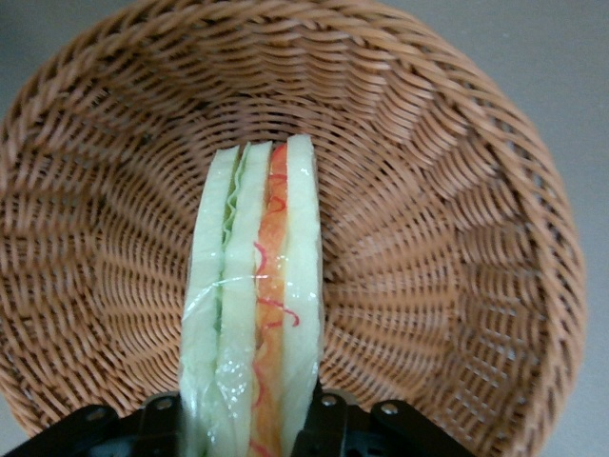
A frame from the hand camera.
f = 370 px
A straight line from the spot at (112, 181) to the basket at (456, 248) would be 194 mm long.
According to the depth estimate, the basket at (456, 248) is 194 mm from the camera.
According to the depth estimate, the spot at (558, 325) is 152 mm from the camera.
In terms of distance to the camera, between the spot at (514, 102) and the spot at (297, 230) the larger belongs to the spot at (514, 102).
